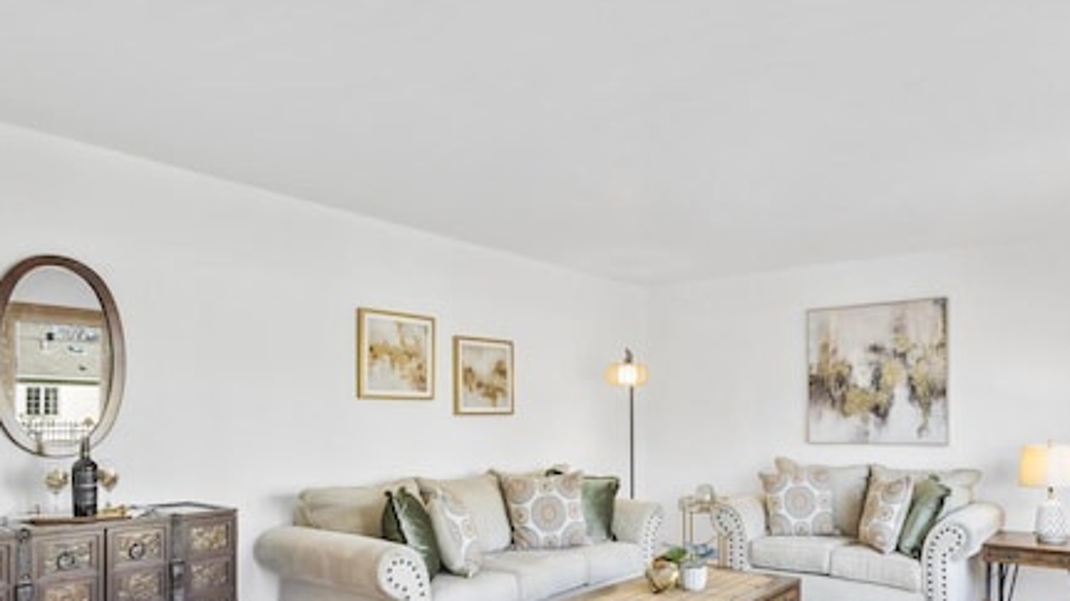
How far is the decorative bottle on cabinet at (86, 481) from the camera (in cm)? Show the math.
Edge pixels: (84, 437), (84, 518)
Physical size ~ 31.7 cm
Apparent size = 518 - 437 = 81 px
Focal length ~ 770 px
Distance from the camera = focal length * physical size / apparent size = 770 * 31.7 / 81 = 301.3 cm
